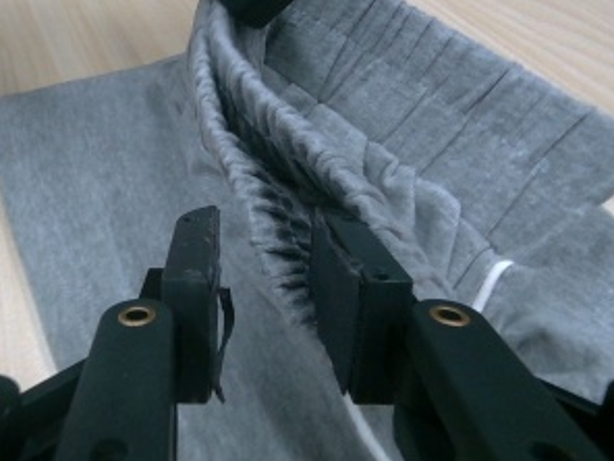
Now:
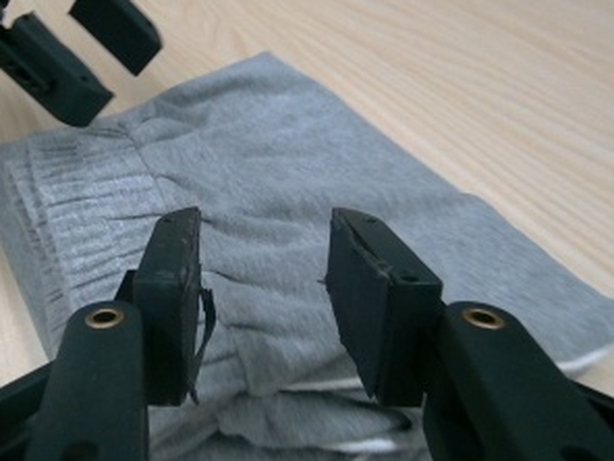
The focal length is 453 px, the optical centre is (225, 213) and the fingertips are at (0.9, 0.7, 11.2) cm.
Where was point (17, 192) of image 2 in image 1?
[26, 152]
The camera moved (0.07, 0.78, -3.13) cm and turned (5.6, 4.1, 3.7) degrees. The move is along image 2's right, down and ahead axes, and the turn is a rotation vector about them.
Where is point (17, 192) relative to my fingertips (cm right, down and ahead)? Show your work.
In image 1: (26, 152)
Lens distortion: small
With the camera's turn undone = (26, 152) rotated by (-5.6, -4.1, -3.7) degrees = (-15, 210)
Parallax in x = -15 − 17 = -32 px
Pixels from centre = -15 − 225 = -240 px
Depth = (focal length × move right − pixels from centre × move ahead) / parallax = (453 × 0.07 − (-240) × (-3.13)) / (-32) = (31.71 − 751.2) / (-32) = -719.49 / (-32) = 22.5 cm
Right of the camera = (x − centre x) × depth / focal length = (17 − 225) × 22.5 / 453 = -10.3 cm
Down from the camera = (y − centre y) × depth / focal length = (192 − 213) × 22.5 / 453 = -1.0 cm
From the fingertips = (right, down, depth) − fingertips = (-10.3, -1.0, 22.5) − (0.9, 0.7, 11.2) = (-11.2, -1.7, 11.3) cm
Between the fingers? no
